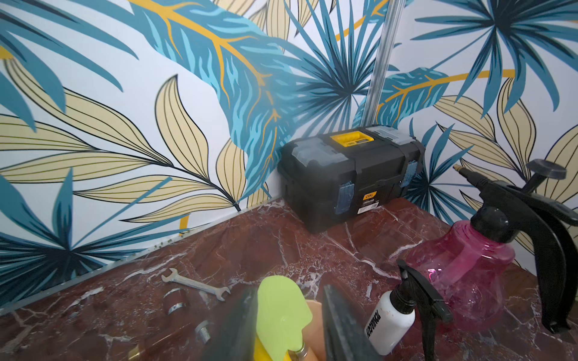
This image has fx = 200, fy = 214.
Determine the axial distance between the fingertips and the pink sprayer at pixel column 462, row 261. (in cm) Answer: About 17.3 centimeters.
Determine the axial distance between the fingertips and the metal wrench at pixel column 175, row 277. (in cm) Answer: About 22.4 centimeters.
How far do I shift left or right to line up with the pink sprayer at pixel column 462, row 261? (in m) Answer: That's 0.281 meters to the right.
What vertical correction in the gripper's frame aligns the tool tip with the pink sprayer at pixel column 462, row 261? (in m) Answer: Go 0.170 meters down.
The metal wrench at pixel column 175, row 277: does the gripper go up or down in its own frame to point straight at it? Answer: Move down.
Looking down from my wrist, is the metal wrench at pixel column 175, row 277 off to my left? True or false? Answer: True
